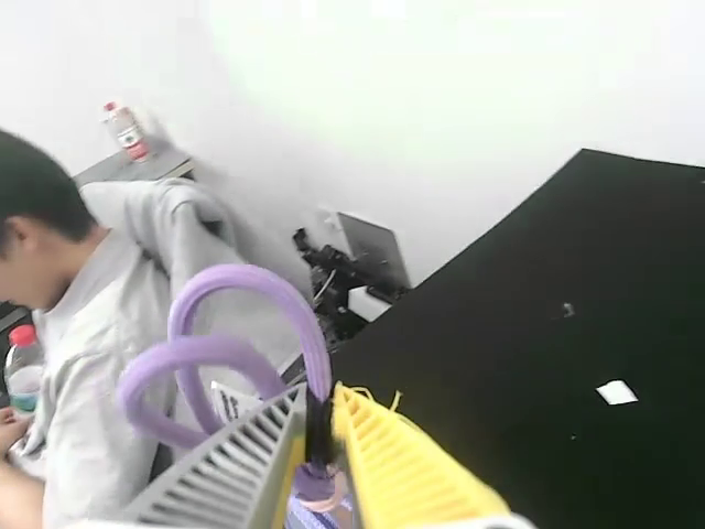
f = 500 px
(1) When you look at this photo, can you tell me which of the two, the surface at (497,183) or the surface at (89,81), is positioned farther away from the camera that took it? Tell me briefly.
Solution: The surface at (89,81) is the farther one.
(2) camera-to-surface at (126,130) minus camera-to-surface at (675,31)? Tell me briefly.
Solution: The surface at (126,130) sits 115.7 centimeters further back.
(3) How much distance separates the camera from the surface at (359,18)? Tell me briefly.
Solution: Estimated at 90.4 centimeters.
